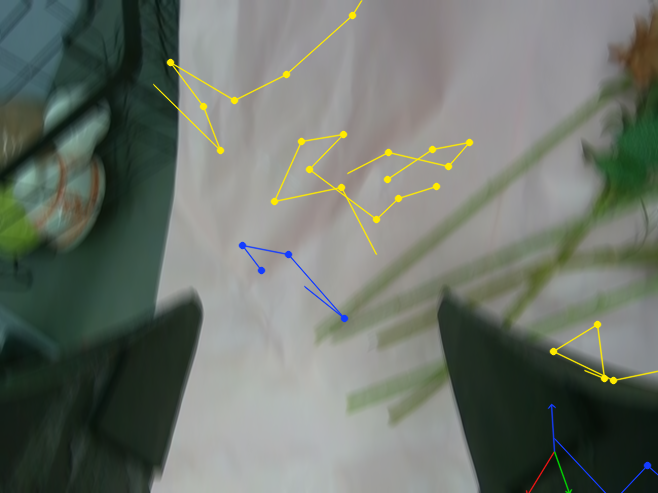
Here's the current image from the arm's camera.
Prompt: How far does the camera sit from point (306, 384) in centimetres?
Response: About 34.1 cm.

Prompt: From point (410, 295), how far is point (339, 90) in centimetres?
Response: About 16.7 cm.

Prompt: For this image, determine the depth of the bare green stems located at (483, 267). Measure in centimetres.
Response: About 29.4 cm.

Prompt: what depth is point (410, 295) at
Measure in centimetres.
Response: About 31.8 cm.

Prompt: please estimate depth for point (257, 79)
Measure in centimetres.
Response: About 28.9 cm.

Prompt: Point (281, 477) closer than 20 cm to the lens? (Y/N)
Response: N.

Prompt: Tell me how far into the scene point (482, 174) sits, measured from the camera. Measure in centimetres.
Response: About 31.2 cm.

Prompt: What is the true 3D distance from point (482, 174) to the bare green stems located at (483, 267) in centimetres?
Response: About 7.5 cm.

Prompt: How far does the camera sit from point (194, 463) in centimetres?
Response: About 35.8 cm.

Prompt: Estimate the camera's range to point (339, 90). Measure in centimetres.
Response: About 30.6 cm.

